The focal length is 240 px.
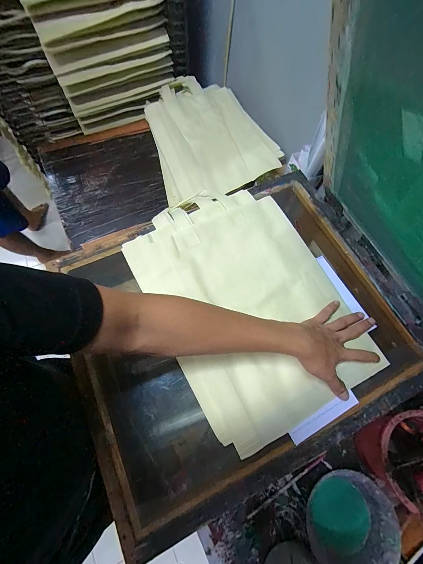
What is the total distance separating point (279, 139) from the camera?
108.9 cm

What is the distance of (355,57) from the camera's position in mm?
210

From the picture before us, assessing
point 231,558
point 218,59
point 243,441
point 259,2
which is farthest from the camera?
point 218,59

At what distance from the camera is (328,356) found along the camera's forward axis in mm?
362

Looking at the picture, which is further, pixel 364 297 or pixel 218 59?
pixel 218 59

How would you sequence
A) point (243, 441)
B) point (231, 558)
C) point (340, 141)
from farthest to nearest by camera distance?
point (231, 558) > point (243, 441) > point (340, 141)

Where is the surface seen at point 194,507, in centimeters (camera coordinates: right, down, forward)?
(-2.4, 32.4, 34.7)

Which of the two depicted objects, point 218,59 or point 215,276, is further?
point 218,59

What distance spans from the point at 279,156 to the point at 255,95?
0.41m

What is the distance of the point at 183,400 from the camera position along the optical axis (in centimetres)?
46.6

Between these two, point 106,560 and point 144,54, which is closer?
point 144,54

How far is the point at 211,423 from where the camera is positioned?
0.38 m

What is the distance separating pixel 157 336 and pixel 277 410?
239 millimetres

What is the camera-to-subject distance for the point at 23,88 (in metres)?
0.83

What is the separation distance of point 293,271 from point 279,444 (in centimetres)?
29.2

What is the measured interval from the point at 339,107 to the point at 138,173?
640 millimetres

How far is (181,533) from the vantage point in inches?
13.13

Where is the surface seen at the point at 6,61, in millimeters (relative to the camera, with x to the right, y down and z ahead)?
(-637, -686, 749)

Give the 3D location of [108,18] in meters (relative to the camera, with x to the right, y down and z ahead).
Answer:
(-0.314, -0.797, 0.731)

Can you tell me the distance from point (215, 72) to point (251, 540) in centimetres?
143.8

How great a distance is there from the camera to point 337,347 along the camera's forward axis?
0.38m

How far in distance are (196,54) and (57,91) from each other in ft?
1.73

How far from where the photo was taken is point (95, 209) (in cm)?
71.1
